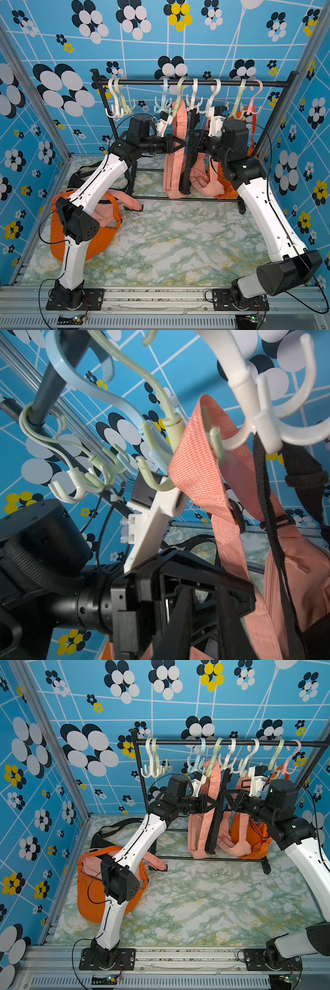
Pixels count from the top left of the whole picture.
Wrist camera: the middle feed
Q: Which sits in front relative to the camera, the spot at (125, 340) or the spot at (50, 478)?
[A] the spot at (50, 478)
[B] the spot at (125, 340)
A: B
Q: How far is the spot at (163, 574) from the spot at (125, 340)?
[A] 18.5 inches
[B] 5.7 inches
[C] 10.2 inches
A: A
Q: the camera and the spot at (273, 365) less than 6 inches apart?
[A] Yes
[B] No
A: B
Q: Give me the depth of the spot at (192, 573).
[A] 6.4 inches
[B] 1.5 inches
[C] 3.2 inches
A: A
